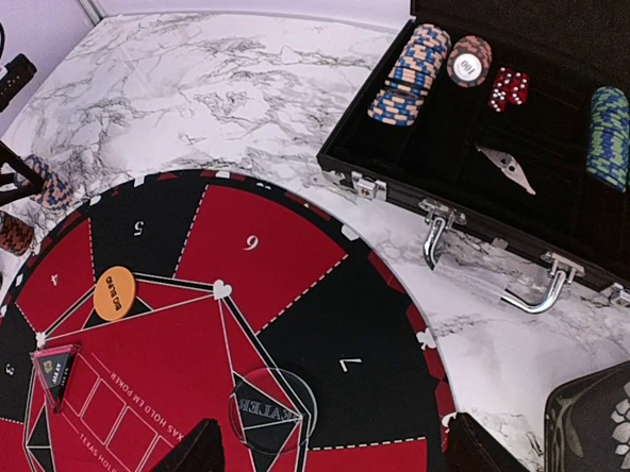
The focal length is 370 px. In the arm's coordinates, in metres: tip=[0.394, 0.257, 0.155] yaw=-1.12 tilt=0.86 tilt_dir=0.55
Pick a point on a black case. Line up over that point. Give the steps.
Black case: at (607, 236)
Where the gripper would land: (359, 417)
Offset right in the picture ~ 0.196 m
Offset up in the picture ~ 0.109 m
Picture right, in the arm's axes = (cos(yaw), sin(yaw)) = (cos(-1.12), sin(-1.12)) = (0.436, -0.900)
Picture up, in the arm's axes = (-sin(yaw), cos(yaw)) = (0.900, 0.436)
Move = offset right * picture right + offset up * picture up = 0.196 * (0.436, -0.900) + 0.109 * (0.900, 0.436) = (0.184, -0.129) m
New position = tip + move = (0.394, 0.257) + (0.184, -0.129) = (0.578, 0.128) m
Length of the move = sqrt(0.184**2 + (-0.129)**2) = 0.225 m
Lined up already (within 0.02 m)? 0.225 >= 0.02, so no
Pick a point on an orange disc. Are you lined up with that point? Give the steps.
Orange disc: at (117, 287)
Where the gripper would land: (359, 417)
Offset right in the picture ~ -0.202 m
Offset up in the picture ~ 0.095 m
Picture right, in the arm's axes = (cos(yaw), sin(yaw)) = (cos(-1.12), sin(-1.12)) = (0.436, -0.900)
Picture up, in the arm's axes = (-sin(yaw), cos(yaw)) = (0.900, 0.436)
Move = offset right * picture right + offset up * picture up = -0.202 * (0.436, -0.900) + 0.095 * (0.900, 0.436) = (-0.003, 0.223) m
New position = tip + move = (0.394, 0.257) + (-0.003, 0.223) = (0.391, 0.480) m
Length of the move = sqrt((-0.003)**2 + 0.223**2) = 0.223 m
Lined up (within 0.02 m)? 0.223 >= 0.02, so no
